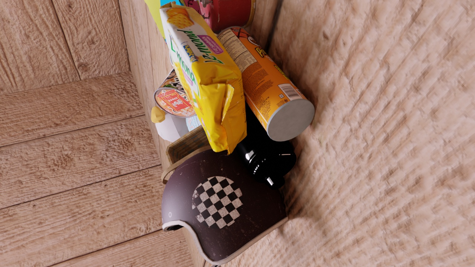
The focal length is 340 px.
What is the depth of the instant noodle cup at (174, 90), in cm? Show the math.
Edges: (172, 69), (194, 115)
True span across the line of sight ~ 13.9 cm
Apparent span = sqrt((194 - 172)**2 + (115 - 69)**2) = 51 px
Distance from the camera = focal length * true span / apparent span = 340 * 13.9 / 51 = 92.7 cm
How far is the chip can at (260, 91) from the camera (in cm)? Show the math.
Edges: (217, 35), (303, 130)
True span across the line of sight ~ 20.4 cm
Apparent span = sqrt((303 - 217)**2 + (130 - 35)**2) = 128 px
Distance from the camera = focal length * true span / apparent span = 340 * 20.4 / 128 = 54.2 cm
